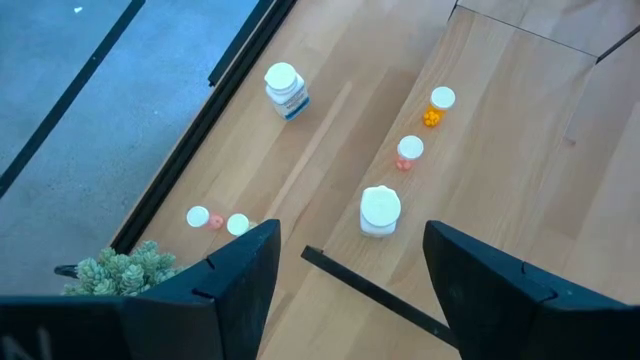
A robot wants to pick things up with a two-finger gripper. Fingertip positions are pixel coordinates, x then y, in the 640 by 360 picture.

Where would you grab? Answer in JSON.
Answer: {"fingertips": [[236, 243], [249, 208]]}

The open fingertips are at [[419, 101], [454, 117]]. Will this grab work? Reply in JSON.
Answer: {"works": true}

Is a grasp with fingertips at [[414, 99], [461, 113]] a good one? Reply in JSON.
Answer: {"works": true}

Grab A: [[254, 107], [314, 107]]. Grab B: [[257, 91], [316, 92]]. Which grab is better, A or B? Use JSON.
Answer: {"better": "B", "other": "slips"}

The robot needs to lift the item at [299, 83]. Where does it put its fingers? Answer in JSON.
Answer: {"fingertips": [[262, 99], [310, 79]]}

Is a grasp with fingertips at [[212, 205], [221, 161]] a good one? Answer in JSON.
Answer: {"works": false, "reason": "misses"}

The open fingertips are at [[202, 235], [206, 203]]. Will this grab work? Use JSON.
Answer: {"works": true}

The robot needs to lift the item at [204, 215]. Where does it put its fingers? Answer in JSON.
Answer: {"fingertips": [[201, 236], [213, 203]]}

